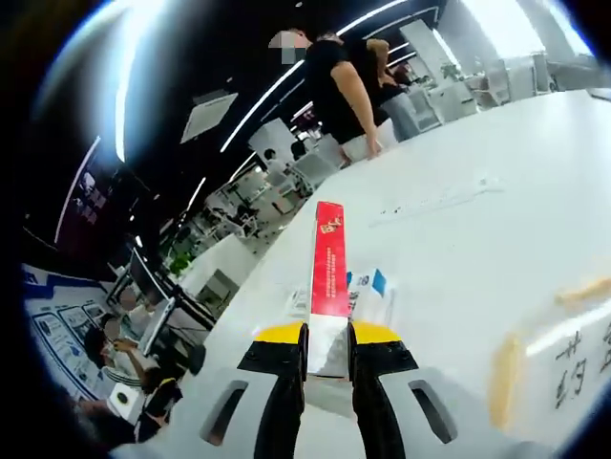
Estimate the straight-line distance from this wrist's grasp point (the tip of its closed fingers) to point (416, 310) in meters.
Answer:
0.14

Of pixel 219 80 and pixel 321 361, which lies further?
pixel 219 80

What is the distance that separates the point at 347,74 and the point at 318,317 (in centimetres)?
90.2

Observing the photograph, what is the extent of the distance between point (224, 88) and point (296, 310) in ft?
11.28

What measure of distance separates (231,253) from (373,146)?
1.72 meters

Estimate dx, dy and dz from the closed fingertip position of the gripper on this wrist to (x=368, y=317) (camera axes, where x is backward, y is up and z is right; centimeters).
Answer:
(-7.7, -3.7, 3.6)

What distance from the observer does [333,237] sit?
16.3 centimetres

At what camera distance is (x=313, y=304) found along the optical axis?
119 mm

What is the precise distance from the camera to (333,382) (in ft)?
0.67

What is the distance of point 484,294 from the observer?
0.17 m

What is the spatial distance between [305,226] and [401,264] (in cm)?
51.6

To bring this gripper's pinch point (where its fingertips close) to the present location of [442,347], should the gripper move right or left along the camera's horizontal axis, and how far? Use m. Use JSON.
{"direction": "right", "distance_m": 0.111}

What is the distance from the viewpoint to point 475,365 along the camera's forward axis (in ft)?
0.39

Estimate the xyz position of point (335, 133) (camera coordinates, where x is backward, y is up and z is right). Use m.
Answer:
(-0.999, 0.540, 0.052)

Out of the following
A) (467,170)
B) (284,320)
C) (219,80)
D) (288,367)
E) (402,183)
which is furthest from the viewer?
(219,80)

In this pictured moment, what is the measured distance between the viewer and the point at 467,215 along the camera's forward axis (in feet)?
0.88

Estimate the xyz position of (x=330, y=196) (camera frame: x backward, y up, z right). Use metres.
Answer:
(-0.856, 0.157, 0.021)

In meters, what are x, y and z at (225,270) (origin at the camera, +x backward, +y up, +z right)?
(-1.822, -0.369, -1.002)

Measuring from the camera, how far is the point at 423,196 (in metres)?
0.40

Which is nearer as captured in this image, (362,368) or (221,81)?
(362,368)

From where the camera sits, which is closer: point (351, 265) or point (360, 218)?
point (351, 265)

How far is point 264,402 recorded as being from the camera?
0.141 feet

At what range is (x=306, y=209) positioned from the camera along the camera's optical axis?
0.95 metres

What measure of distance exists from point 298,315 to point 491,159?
49.2cm

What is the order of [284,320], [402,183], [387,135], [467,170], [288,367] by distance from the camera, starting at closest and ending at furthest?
[288,367]
[284,320]
[467,170]
[402,183]
[387,135]

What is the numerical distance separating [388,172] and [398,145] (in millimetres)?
282

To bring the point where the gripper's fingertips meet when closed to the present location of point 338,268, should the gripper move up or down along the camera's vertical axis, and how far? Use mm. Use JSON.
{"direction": "up", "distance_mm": 30}
